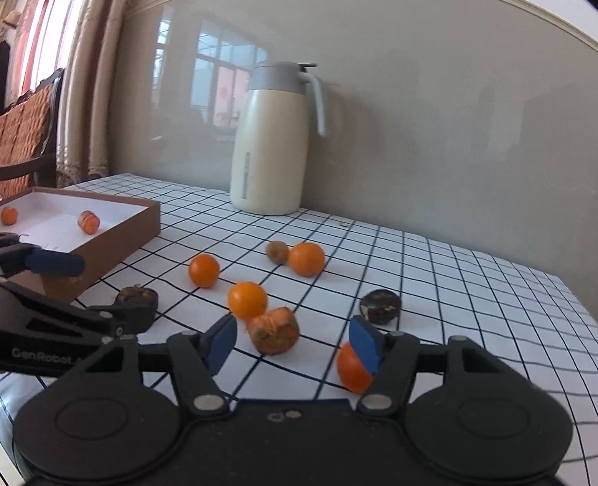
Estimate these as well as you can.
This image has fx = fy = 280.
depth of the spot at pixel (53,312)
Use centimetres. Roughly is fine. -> 9 centimetres
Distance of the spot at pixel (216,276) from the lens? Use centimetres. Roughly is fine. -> 27 centimetres
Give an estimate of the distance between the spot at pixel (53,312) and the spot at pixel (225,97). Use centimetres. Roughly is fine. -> 61 centimetres
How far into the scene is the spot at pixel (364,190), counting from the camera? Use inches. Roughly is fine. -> 21 inches
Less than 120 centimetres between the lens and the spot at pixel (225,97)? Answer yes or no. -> yes
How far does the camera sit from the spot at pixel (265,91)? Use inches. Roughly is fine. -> 17 inches
